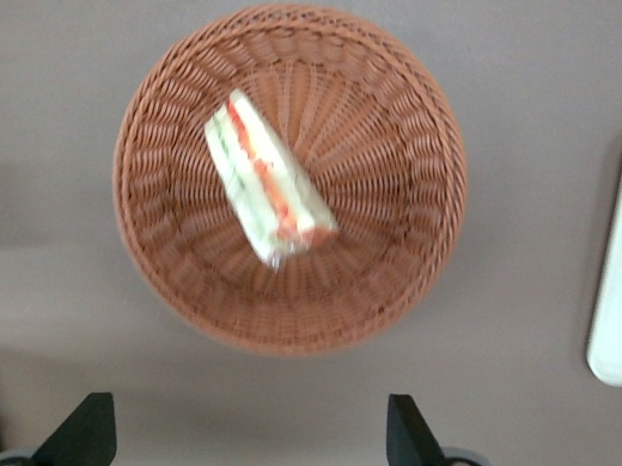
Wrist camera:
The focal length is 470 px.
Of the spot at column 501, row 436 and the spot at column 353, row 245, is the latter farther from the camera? no
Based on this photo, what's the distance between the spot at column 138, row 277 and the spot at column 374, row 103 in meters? about 0.284 m
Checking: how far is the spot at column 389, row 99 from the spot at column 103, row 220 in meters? about 0.290 m
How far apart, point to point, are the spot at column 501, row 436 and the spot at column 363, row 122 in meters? about 0.377 m
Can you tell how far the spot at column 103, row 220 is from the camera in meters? about 0.444 m
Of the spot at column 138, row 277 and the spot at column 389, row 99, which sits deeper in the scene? the spot at column 138, row 277
